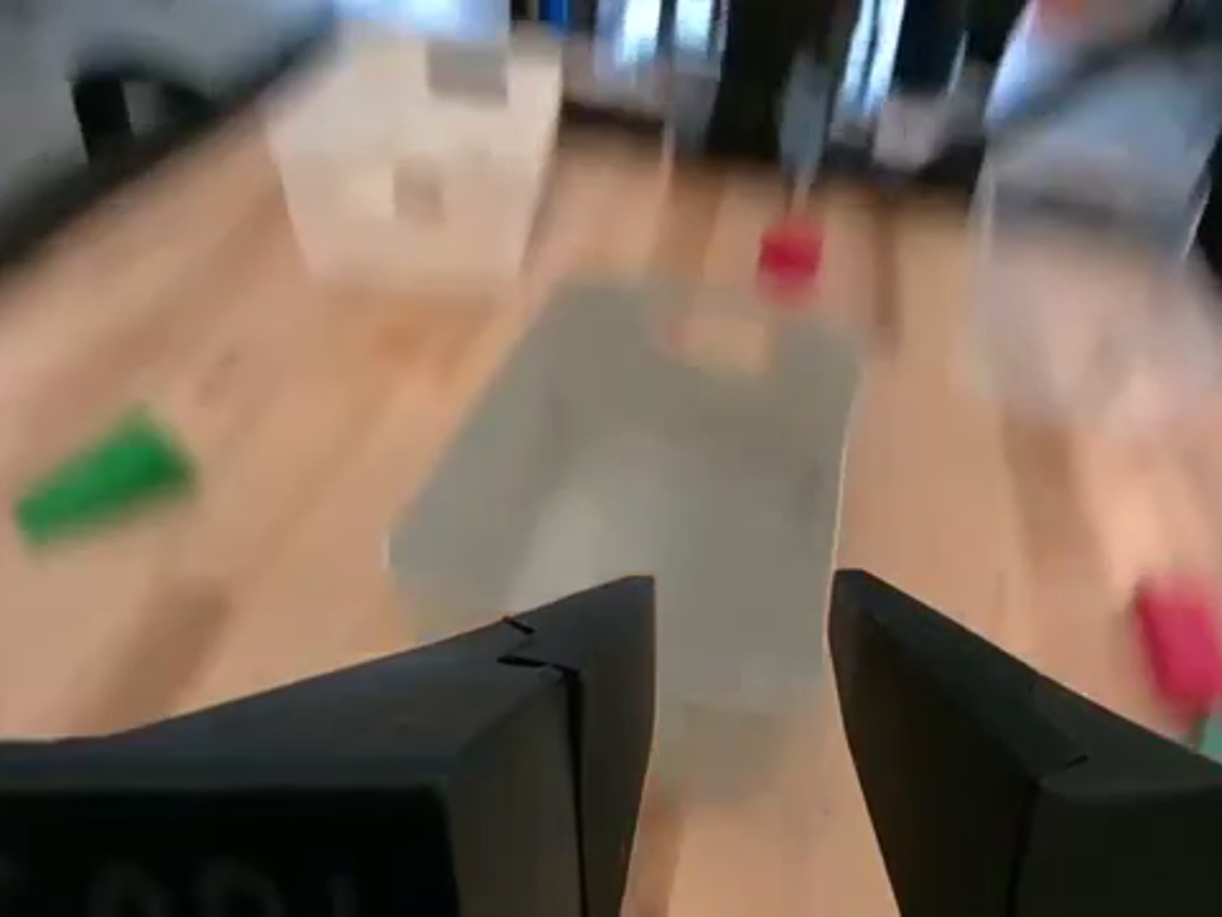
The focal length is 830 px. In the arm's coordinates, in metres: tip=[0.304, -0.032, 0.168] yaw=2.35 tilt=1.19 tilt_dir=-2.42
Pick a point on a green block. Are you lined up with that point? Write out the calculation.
Green block: pixel (131, 469)
Going straight down, the gripper lands: below the image
Error right in the image: about -0.205 m
Error up in the image: about 0.176 m
Image right, in the arm's axes = (cos(yaw), sin(yaw)) = (cos(2.35), sin(2.35)) = (-0.703, 0.711)
Image up, in the arm's axes = (-sin(yaw), cos(yaw)) = (-0.711, -0.703)
Move = error right * image right + error up * image up = -0.205 * (-0.703, 0.711) + 0.176 * (-0.711, -0.703) = (0.019, -0.269) m
Goal = tip + move = (0.304, -0.032) + (0.019, -0.269) = (0.323, -0.301) m
Length of the move = sqrt(0.019^2 + (-0.269)^2) = 0.270 m
Lined up (within 0.02 m)? 0.270 >= 0.02, so no
